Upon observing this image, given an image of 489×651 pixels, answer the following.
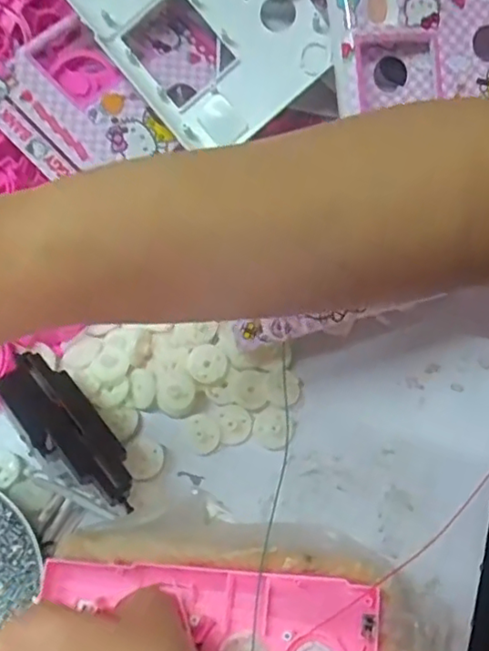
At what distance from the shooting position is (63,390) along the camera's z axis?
1.127 feet

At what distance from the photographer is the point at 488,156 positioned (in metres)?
0.26

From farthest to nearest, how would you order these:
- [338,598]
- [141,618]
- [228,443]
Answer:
[228,443]
[338,598]
[141,618]

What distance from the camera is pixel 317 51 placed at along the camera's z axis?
1.276 ft

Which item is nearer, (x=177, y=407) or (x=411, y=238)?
(x=411, y=238)

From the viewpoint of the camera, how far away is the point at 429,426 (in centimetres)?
35.6

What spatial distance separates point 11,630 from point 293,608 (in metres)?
0.13

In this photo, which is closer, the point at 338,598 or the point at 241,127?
the point at 338,598

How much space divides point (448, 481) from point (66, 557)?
210 millimetres

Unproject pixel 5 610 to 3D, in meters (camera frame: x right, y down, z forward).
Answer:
(-0.125, 0.151, 0.325)

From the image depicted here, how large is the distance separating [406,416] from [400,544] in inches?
2.93

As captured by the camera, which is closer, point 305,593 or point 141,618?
point 141,618

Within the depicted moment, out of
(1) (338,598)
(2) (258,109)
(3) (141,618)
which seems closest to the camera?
(3) (141,618)

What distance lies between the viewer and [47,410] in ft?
1.11

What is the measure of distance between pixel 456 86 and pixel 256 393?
0.22 metres

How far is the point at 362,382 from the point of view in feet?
1.21

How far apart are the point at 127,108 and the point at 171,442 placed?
0.21 metres

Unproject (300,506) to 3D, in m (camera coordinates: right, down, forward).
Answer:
(0.032, 0.103, 0.342)

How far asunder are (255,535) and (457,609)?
0.12 meters

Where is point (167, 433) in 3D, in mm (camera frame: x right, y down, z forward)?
(-45, 65, 365)

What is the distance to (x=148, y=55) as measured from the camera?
42.4 cm

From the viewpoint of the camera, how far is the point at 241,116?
0.39 m

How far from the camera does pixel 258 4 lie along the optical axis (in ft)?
1.30
